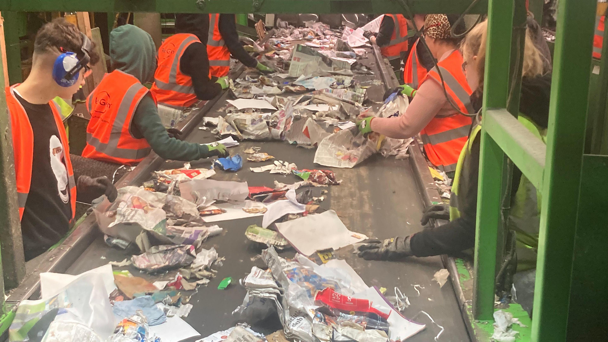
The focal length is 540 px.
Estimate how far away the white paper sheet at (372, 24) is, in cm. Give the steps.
Edge pixels: (361, 29), (384, 15)
True size ≈ 37.9 cm
Size in the image = √((384 - 361)² + (29 - 15)²) = 27 px
Distance = focal length × true size / size in the image = 540 × 37.9 / 27 = 758.0 cm
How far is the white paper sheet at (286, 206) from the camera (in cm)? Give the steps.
Edge pixels: (262, 223), (306, 205)
True size ≈ 19.8 cm
Size in the image = √((306 - 262)² + (223 - 205)²) = 48 px
Distance = focal length × true size / size in the image = 540 × 19.8 / 48 = 222.8 cm
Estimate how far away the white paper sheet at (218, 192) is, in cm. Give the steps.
Edge pixels: (180, 192), (249, 192)
True size ≈ 30.5 cm
Size in the image = 249 - 180 = 69 px
Distance = focal length × true size / size in the image = 540 × 30.5 / 69 = 238.7 cm
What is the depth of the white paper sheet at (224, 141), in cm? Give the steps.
Edge pixels: (205, 143), (239, 143)
True size ≈ 20.1 cm
Size in the image = 239 - 205 = 34 px
Distance = focal length × true size / size in the image = 540 × 20.1 / 34 = 319.2 cm
